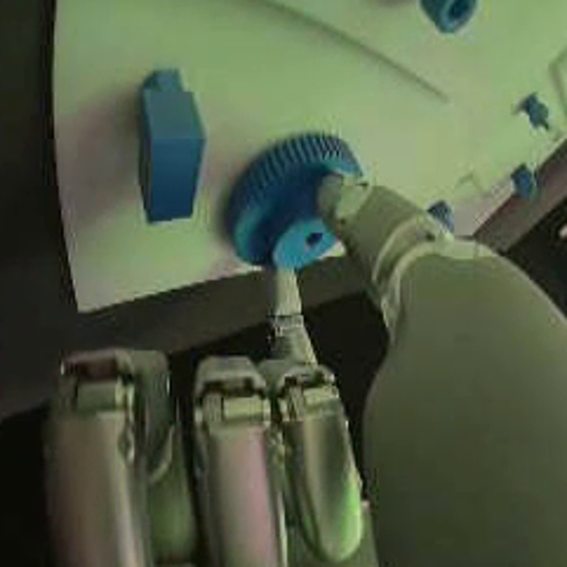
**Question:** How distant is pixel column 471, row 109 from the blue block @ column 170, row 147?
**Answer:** around 6.0 inches

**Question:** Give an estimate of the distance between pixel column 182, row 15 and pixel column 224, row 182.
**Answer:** around 2.2 inches

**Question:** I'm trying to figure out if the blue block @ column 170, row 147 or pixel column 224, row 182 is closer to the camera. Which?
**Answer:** the blue block @ column 170, row 147

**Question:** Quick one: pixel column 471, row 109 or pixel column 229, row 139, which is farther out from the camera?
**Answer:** pixel column 471, row 109

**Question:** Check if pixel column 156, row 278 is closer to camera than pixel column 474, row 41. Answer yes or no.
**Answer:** no

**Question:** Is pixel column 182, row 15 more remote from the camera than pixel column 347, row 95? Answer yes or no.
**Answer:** no

